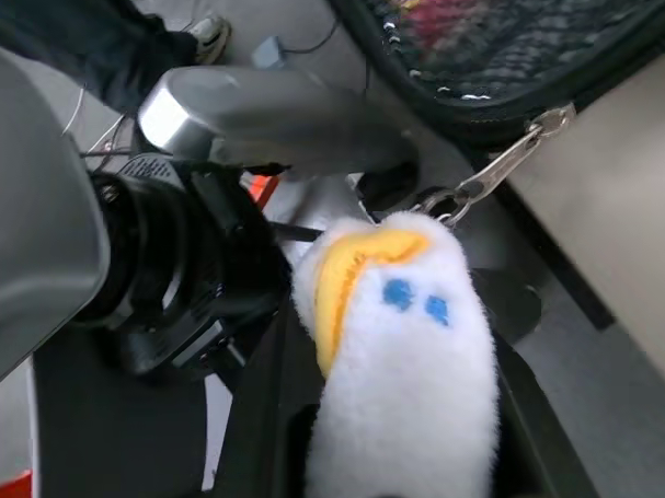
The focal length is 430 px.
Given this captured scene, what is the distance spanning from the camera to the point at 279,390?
0.219 feet

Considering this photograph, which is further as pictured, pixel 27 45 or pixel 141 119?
pixel 27 45

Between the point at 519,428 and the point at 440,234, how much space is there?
1.25 inches

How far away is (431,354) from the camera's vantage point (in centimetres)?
6.1

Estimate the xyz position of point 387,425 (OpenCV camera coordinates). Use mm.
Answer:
(7, 24, 58)

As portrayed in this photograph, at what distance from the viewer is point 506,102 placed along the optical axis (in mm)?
127

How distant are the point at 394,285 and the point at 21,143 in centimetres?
14.4

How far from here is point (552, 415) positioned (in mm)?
66

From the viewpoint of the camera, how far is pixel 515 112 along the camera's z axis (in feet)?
0.416

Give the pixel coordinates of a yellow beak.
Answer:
(333,287)

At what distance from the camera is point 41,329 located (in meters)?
0.143

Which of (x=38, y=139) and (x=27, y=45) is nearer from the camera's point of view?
(x=38, y=139)

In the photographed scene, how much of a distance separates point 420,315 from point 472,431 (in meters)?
0.017

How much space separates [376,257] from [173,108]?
0.307 m

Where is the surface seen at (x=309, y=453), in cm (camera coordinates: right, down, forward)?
(-0.3, 3.0, 6.3)

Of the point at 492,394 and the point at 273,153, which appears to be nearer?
the point at 492,394

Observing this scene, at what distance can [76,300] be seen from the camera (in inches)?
5.71

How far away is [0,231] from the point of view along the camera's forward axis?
0.417 ft

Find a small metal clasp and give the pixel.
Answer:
(495,169)
